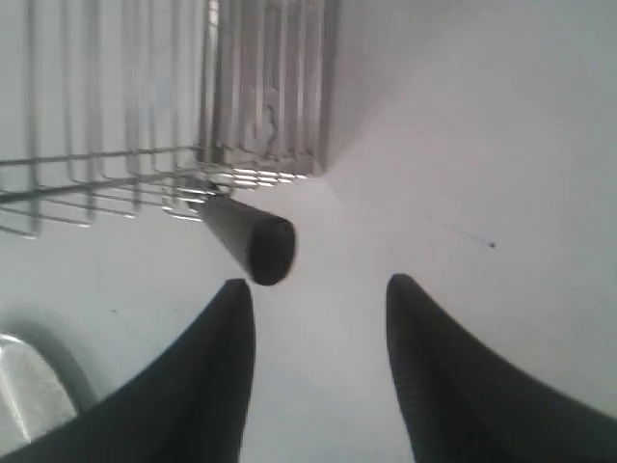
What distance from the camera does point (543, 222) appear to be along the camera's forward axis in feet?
0.82

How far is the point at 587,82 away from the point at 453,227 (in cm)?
9.8

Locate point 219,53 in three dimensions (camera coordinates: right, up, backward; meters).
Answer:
(-0.066, 0.117, -0.356)

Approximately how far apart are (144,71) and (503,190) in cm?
29.7

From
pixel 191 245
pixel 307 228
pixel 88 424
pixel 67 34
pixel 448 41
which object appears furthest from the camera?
pixel 67 34

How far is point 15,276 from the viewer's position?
49.1cm

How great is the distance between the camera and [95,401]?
1.405 ft

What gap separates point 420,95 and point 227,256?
178 mm

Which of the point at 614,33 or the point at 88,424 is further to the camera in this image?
the point at 614,33

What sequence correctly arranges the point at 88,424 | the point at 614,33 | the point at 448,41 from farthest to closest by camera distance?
the point at 448,41 > the point at 614,33 > the point at 88,424

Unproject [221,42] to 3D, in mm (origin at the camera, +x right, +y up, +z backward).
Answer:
(-64, 125, -356)

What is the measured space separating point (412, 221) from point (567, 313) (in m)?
0.09

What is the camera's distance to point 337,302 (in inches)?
12.13

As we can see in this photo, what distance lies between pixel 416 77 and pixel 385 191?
70mm

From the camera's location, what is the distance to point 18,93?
48.5 cm

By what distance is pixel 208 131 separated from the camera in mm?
361

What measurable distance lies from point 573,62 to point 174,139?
0.909 feet

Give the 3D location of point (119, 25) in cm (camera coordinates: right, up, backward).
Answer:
(-16.1, 15.8, -41.0)

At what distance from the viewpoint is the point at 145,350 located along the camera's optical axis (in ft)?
1.30

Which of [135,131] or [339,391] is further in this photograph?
[135,131]

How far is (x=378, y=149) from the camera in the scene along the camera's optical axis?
294mm

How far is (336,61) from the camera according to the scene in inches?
12.14
